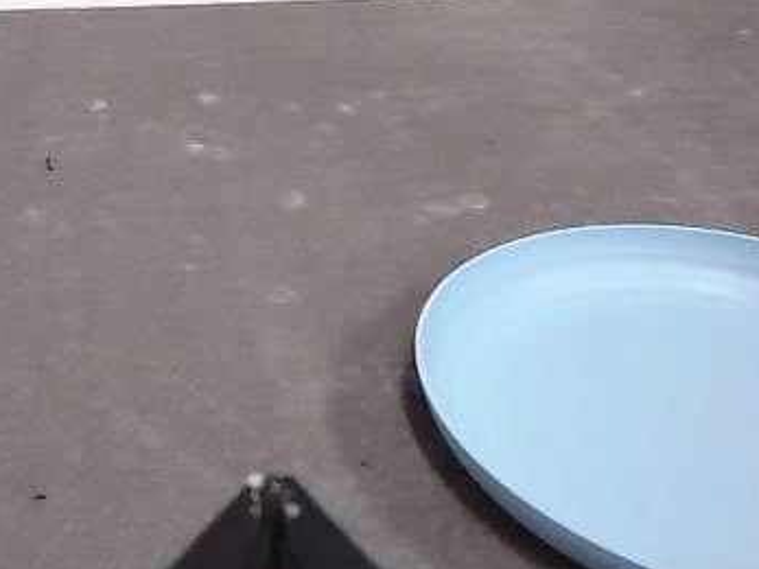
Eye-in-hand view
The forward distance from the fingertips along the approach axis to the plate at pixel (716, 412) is 187 millimeters.
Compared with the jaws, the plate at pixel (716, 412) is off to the right.
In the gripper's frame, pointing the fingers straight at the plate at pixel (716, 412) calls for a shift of 149 millimeters to the right and 78 millimeters down.
